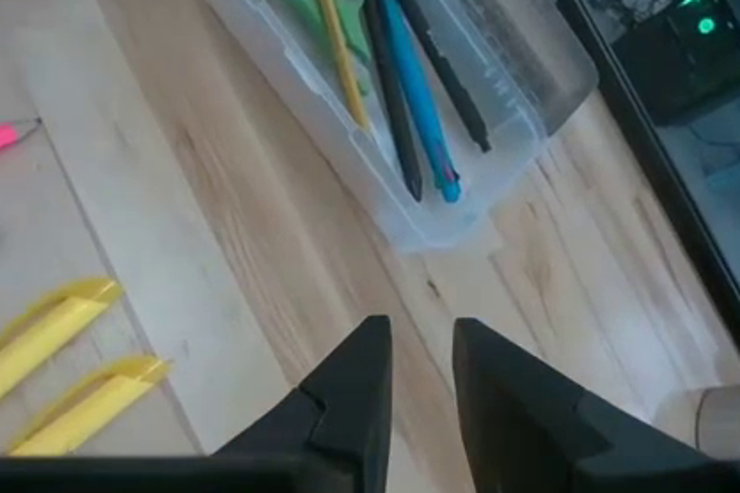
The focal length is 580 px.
How far forward along the gripper's pointing direction does the yellow pencil at 329,23 sit relative to the gripper's fingertips?
1) 12.0 centimeters 2) 22.9 centimeters
-> 2
From fingertips to the blue pen at 417,103, what's the distance?
1) 24.0 centimeters 2) 43.9 centimeters 3) 147.2 centimeters 4) 80.4 centimeters
-> 1
Relative to the TCP, is the yellow pencil at 329,23 off to the right?
1) Yes 2) No
-> 2
Figure out if the end effector must move up or down in its own image frame to point at the yellow pencil at 329,23.
1) up 2) down
-> 1
